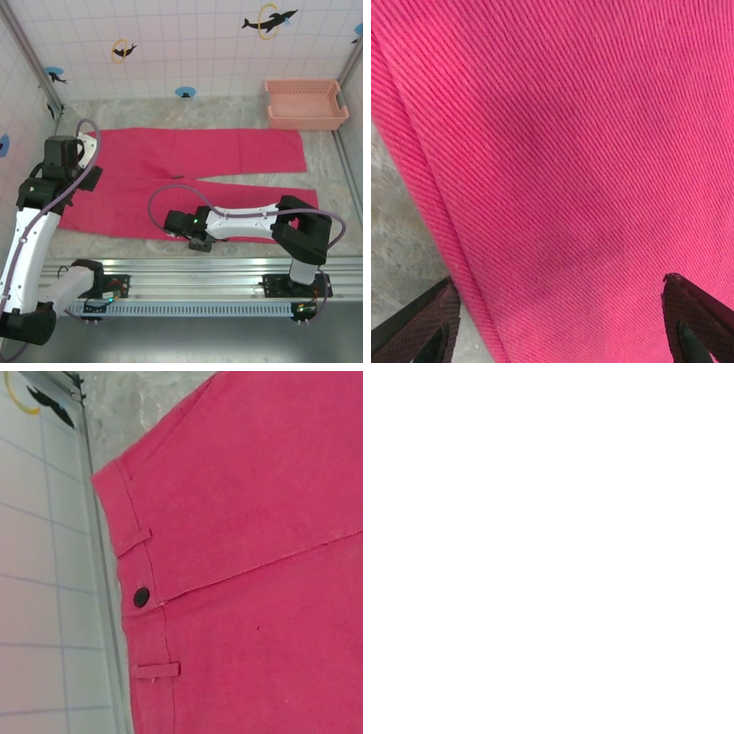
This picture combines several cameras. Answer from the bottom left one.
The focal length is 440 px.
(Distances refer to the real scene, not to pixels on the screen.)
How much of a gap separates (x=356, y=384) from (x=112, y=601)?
0.345 meters

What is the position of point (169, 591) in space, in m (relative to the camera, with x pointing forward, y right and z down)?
(0.441, -0.012, 0.039)

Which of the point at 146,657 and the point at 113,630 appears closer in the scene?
the point at 146,657

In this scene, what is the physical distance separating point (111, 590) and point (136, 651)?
104 mm

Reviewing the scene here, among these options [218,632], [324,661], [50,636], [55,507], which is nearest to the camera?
[324,661]

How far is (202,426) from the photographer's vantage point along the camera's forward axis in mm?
461

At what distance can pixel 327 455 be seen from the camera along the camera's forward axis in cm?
38.2

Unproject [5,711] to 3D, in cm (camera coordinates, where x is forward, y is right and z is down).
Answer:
(38.9, -15.8, 14.3)

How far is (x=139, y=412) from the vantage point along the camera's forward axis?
526 mm

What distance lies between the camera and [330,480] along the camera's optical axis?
1.233ft

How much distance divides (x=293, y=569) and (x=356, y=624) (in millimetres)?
69

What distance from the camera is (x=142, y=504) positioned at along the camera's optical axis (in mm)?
482

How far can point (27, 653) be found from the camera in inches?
17.00

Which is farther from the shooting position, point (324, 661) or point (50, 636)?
point (50, 636)

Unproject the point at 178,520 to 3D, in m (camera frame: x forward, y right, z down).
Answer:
(0.453, -0.003, -0.033)

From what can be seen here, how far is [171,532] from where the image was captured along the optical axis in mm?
455

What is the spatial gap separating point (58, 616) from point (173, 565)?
147 millimetres

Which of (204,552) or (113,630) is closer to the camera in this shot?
(204,552)

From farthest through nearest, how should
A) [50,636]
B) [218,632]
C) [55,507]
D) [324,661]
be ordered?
1. [55,507]
2. [50,636]
3. [218,632]
4. [324,661]

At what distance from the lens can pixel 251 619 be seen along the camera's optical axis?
1.267ft

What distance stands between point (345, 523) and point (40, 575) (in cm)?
32.2

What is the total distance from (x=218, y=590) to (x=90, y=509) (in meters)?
0.256

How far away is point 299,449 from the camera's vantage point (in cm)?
39.8
